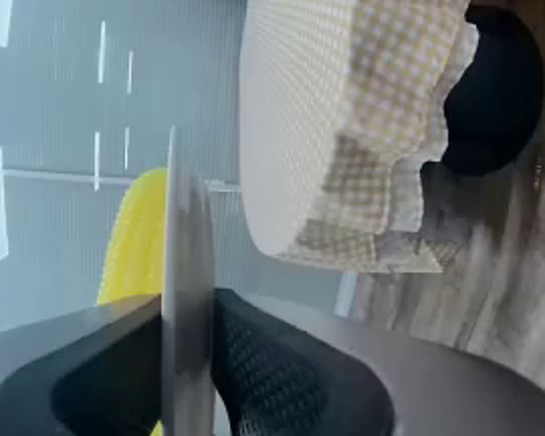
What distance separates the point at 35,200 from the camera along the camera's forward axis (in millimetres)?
1231

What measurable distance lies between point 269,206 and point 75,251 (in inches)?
46.53

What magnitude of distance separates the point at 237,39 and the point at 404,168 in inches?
44.37

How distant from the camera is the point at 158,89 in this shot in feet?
3.984

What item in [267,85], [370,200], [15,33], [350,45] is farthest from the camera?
[15,33]

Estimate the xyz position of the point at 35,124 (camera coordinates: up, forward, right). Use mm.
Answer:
(405, 1117, -1113)

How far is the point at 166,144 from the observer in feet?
4.273

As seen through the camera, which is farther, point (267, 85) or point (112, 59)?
point (112, 59)

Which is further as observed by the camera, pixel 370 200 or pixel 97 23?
pixel 97 23

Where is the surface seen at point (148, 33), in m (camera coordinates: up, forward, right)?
(0.820, 1.120, -0.533)

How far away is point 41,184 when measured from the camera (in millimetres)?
1214

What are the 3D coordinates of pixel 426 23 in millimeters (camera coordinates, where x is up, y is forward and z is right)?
(221, 320, 201)

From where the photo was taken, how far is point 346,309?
5.811 ft

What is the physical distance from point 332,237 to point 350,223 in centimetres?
8.0

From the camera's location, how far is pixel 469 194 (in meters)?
1.029

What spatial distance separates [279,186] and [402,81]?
1.112 feet

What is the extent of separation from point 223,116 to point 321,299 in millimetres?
1111

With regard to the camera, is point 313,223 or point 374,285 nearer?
point 313,223

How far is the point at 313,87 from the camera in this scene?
43.3cm

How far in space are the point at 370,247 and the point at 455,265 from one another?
696 millimetres

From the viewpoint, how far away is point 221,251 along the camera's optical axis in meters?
1.520

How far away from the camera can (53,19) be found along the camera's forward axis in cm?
97.6

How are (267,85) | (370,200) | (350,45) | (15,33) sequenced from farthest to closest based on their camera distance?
(15,33) > (267,85) > (370,200) > (350,45)
